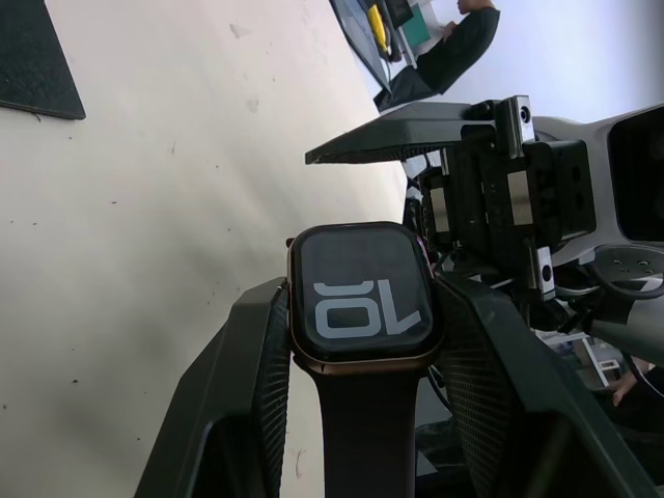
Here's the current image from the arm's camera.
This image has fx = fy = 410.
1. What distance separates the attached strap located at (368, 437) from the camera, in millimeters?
~88 millimeters.
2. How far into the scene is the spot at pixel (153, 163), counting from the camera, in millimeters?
~168 millimeters.
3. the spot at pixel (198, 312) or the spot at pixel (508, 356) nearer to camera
The spot at pixel (508, 356).
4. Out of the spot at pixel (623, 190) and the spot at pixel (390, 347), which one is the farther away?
The spot at pixel (623, 190).
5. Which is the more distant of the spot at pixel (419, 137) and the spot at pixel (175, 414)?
The spot at pixel (419, 137).
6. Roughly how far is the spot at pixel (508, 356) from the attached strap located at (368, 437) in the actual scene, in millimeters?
~40 millimeters.
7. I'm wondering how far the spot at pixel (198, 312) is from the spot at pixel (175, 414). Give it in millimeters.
~105 millimeters.
